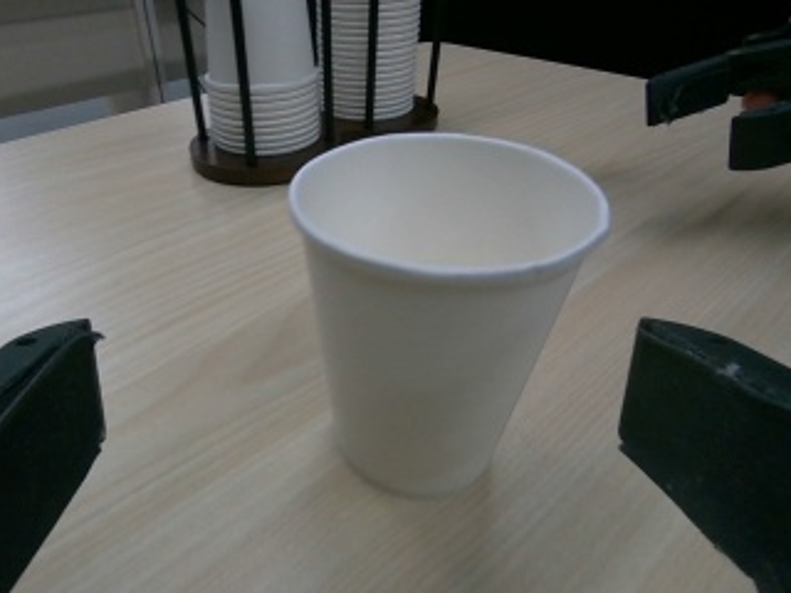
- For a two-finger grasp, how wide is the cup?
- It measures about 66 millimetres.
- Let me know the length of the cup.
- It comes to about 100 millimetres.
